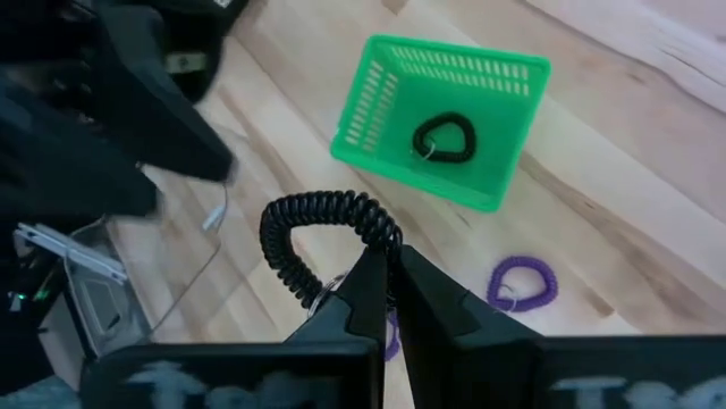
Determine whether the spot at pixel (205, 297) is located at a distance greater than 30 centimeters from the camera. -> yes
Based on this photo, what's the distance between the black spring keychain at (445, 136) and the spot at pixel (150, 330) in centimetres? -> 47.9 centimeters
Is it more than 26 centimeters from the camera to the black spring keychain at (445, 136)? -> yes
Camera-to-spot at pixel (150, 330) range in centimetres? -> 51.7 centimeters
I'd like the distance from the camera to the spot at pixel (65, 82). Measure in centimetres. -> 14.0 centimeters
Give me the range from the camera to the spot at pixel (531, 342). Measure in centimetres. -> 3.7 centimeters
